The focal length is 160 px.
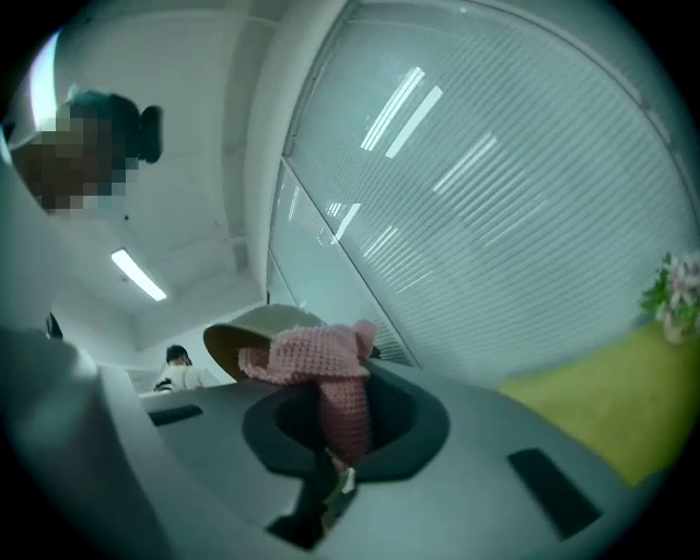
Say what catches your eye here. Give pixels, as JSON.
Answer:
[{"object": "cloth", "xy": [323, 366]}]

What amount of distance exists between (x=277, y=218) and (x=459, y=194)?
1.355m

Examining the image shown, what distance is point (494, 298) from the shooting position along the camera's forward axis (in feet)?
1.216

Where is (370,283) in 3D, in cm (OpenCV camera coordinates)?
(9.1, 3.3, 73.8)

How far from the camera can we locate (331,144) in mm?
626

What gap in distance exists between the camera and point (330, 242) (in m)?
0.850

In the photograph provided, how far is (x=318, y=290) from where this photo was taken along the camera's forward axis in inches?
45.14

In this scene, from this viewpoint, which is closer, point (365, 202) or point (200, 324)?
point (365, 202)

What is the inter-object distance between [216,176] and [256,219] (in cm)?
76.2

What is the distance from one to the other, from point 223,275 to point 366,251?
12.157 feet

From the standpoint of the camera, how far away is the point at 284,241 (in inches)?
52.33

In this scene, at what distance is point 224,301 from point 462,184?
3.978 meters

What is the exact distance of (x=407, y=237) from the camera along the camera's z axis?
1.737ft

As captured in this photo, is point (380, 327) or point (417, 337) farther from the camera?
point (380, 327)

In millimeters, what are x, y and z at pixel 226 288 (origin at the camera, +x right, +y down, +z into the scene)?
(-2652, 253, 3072)

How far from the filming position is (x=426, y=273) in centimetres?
52.0

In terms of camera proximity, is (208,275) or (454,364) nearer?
(454,364)

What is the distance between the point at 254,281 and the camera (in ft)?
10.911
